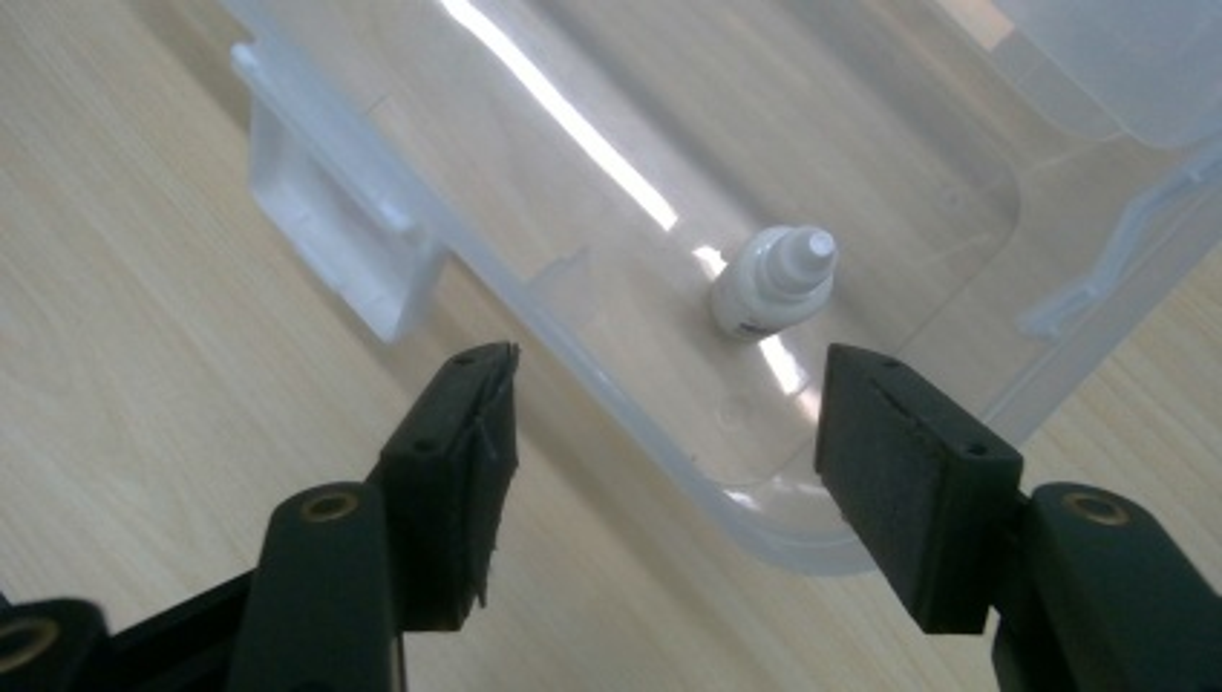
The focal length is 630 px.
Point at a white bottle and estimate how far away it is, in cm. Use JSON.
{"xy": [773, 281], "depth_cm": 17.5}
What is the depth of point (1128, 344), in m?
0.242
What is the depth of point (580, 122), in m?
0.249
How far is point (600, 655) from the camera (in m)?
0.230
